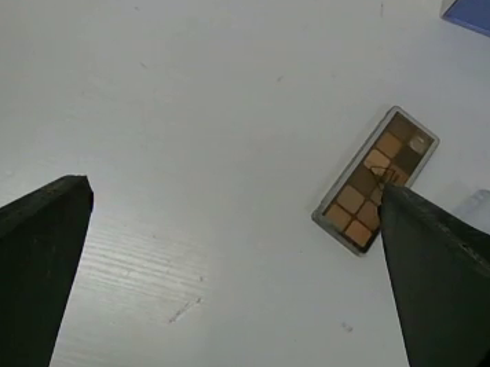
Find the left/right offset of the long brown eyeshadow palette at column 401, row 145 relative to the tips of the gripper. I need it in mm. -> 133 millimetres right, more or less.
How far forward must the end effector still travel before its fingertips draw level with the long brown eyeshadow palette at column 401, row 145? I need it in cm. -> About 20.9 centimetres.
